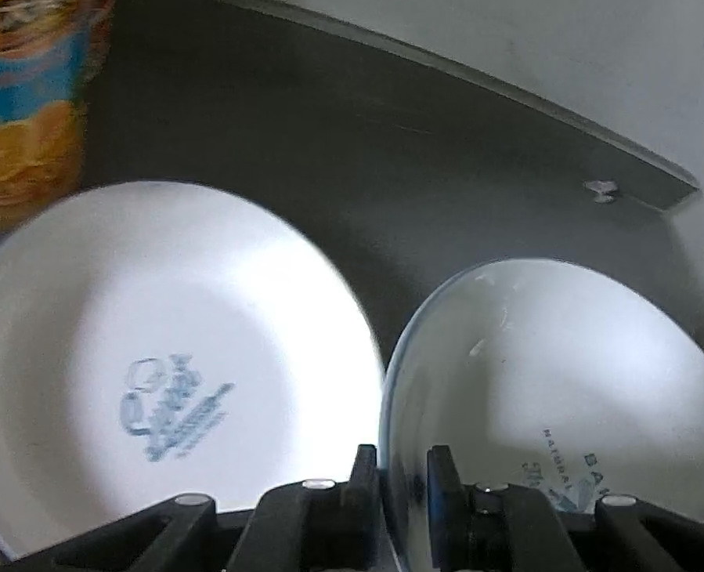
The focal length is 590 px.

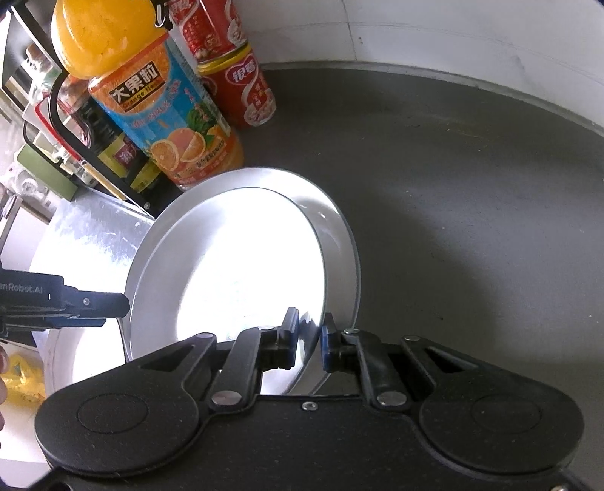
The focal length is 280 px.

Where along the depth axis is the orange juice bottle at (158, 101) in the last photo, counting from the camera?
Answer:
The depth is 7 in.
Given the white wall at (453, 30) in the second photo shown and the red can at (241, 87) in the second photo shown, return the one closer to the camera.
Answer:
Pretty sure it's the white wall.
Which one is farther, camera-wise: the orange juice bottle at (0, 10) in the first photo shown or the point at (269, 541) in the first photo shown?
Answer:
The orange juice bottle at (0, 10) in the first photo shown sits farther back.
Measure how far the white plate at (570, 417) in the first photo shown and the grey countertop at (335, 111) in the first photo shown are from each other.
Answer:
Best guess: 11 in.
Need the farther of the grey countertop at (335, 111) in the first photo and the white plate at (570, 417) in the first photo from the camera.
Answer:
It's the grey countertop.
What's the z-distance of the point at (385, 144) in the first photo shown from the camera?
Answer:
The point at (385, 144) in the first photo shown sits about 16 in away.
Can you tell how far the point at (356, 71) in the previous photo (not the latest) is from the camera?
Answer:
Close to 15 in.
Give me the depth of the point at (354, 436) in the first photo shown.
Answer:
Roughly 11 in.
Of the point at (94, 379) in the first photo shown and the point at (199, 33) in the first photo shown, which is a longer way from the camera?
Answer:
The point at (199, 33) in the first photo shown is deeper.
